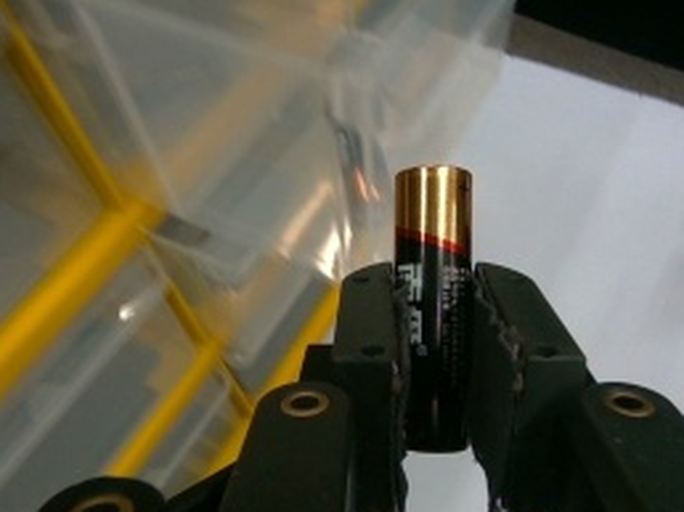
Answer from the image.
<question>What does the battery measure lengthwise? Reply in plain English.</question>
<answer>It's 4.5cm long.</answer>
